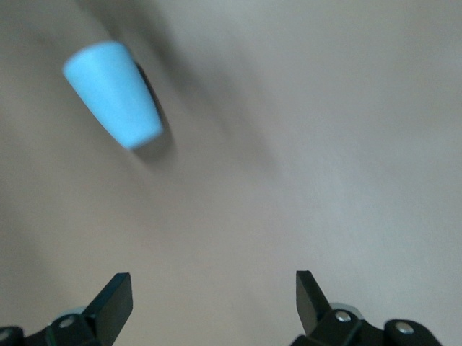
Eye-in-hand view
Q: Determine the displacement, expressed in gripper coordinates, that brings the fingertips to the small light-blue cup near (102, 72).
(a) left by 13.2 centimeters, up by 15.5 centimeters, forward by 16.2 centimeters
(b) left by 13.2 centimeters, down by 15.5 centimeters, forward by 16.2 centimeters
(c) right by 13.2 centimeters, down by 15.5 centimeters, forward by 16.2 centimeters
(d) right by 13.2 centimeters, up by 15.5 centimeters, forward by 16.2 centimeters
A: a
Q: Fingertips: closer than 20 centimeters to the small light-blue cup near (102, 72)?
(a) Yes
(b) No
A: b
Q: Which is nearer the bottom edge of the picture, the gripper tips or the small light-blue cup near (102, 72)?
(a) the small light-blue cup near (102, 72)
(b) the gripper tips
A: b
